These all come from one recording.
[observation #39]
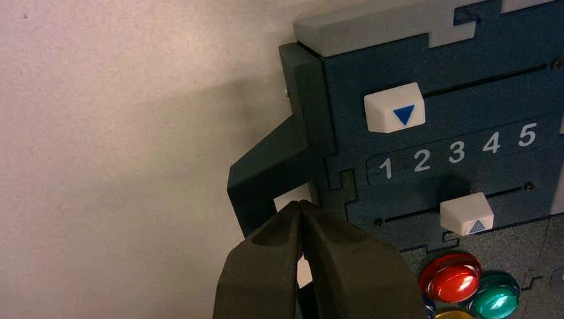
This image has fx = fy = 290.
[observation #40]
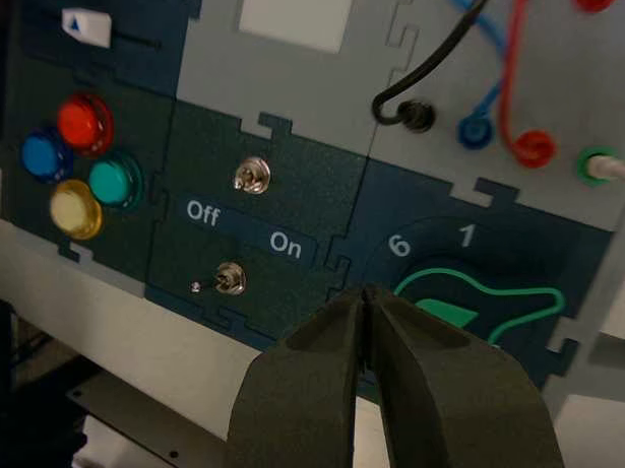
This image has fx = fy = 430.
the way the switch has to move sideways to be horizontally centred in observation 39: left.
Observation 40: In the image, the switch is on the left.
